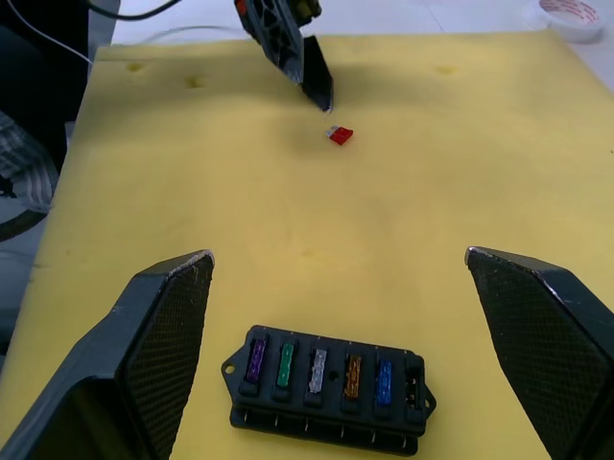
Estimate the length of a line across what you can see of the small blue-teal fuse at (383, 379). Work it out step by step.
True span ≈ 2.1 cm
Edges: (383, 360), (383, 405)
Apparent span = 405 - 360 = 45 px
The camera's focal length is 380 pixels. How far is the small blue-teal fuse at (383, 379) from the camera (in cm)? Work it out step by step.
Distance from the camera = focal length · true span / apparent span = 380 · 2.1 / 45 = 17.7 cm
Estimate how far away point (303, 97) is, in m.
0.352
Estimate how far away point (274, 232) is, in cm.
26.1
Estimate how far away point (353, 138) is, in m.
0.324
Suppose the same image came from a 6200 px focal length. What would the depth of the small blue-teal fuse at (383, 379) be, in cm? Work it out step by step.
Distance from the camera = focal length · true span / apparent span = 6200 · 2.1 / 45 = 289.3 cm
